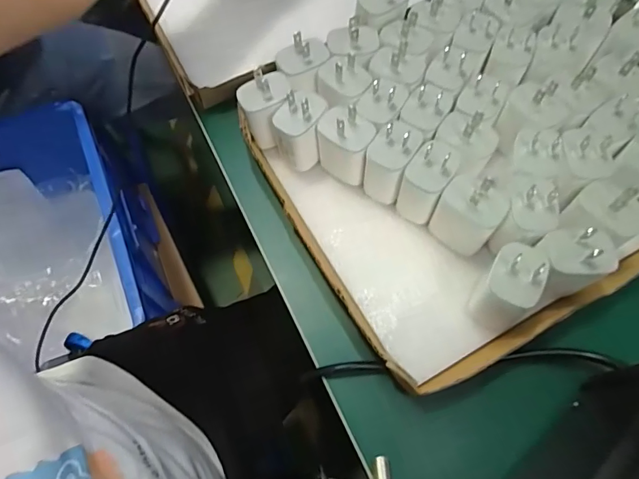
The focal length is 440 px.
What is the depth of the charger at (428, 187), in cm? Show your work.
Opposite edges: (446, 143), (403, 217)
True size: about 6.1 cm
Size in the image = sqrt((446 - 403)^2 + (217 - 143)^2) = 86 px
Distance from the camera = focal length * true size / size in the image = 440 * 6.1 / 86 = 31.2 cm
